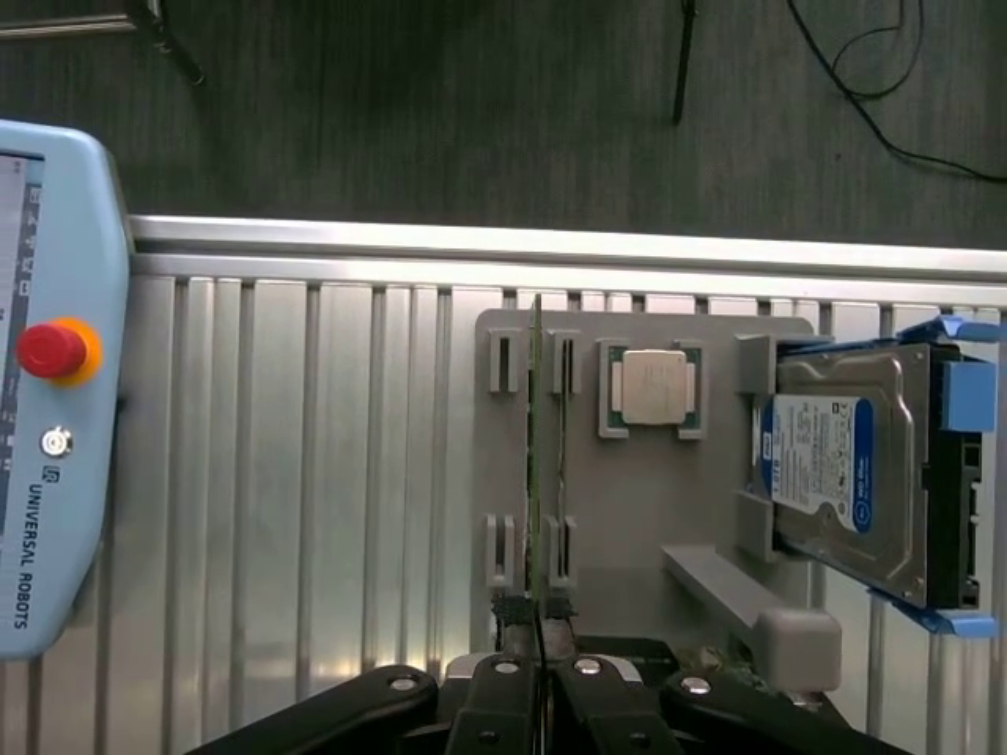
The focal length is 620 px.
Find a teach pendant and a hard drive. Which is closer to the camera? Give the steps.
Teach pendant: at (55, 395), depth: about 33.6 cm
Hard drive: at (848, 474), depth: about 27.5 cm
Comparison: 27.5 < 33.6
Closer to the camera: hard drive
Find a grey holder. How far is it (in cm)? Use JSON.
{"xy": [631, 502], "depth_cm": 37.3}
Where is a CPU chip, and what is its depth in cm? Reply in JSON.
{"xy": [653, 386], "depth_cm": 36.1}
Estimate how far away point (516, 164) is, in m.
1.223
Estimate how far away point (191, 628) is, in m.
0.371
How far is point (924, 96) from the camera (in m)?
1.279
